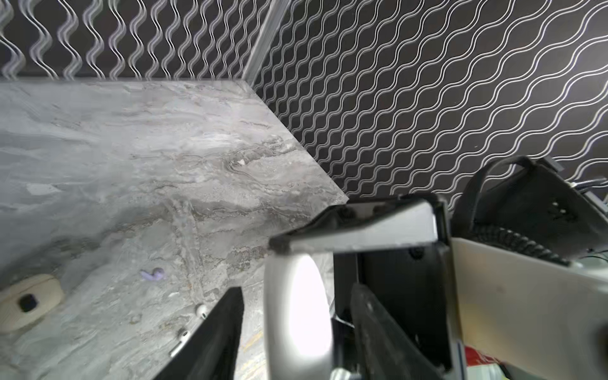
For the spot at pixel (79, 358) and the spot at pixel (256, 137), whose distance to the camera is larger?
The spot at pixel (256, 137) lies farther out.
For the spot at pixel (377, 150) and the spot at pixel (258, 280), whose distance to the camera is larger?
The spot at pixel (377, 150) lies farther out.
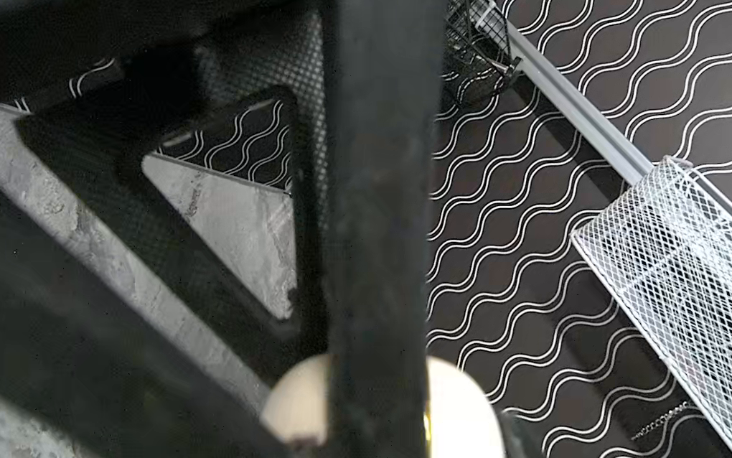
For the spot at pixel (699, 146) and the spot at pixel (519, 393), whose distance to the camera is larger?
The spot at pixel (519, 393) lies farther out.
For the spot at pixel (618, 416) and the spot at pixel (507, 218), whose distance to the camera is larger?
The spot at pixel (507, 218) lies farther out.
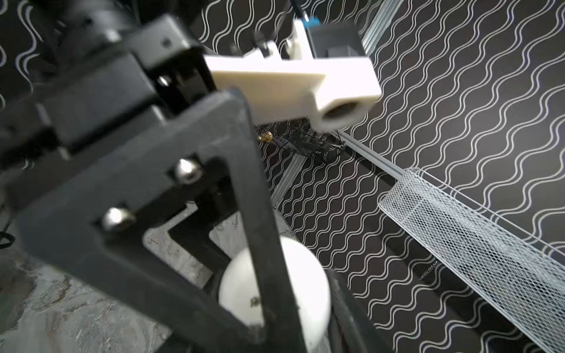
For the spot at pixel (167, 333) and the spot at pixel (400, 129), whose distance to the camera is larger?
The spot at pixel (400, 129) lies farther out.
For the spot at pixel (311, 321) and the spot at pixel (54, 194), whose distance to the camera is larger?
The spot at pixel (311, 321) lies farther out.
